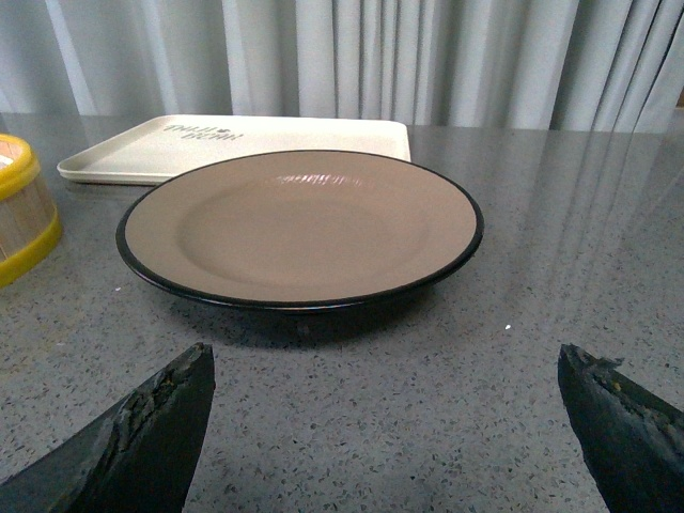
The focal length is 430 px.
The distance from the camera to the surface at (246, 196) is thirty-four centimetres.
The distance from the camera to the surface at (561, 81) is sixty-five centimetres.
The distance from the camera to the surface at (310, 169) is thirty-six centimetres.
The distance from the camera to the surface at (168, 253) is twenty-four centimetres.
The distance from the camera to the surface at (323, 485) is sixteen centimetres.
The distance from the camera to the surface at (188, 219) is twenty-nine centimetres.
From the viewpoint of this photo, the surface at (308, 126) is sixty-five centimetres away.
